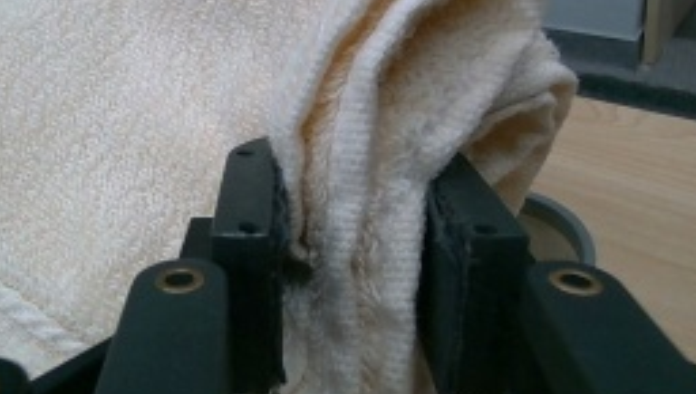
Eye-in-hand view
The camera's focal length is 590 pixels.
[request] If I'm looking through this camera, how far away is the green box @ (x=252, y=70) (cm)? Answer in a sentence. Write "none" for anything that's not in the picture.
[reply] none
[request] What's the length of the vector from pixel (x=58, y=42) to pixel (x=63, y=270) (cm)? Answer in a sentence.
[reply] The direct distance between pixel (x=58, y=42) and pixel (x=63, y=270) works out to 4.4 centimeters.
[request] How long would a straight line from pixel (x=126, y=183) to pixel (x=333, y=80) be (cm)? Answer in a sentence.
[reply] Pixel (x=126, y=183) and pixel (x=333, y=80) are 3.6 centimeters apart.
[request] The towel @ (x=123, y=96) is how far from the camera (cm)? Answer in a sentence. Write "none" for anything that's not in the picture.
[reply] The range from the camera to the towel @ (x=123, y=96) is 9.4 centimeters.
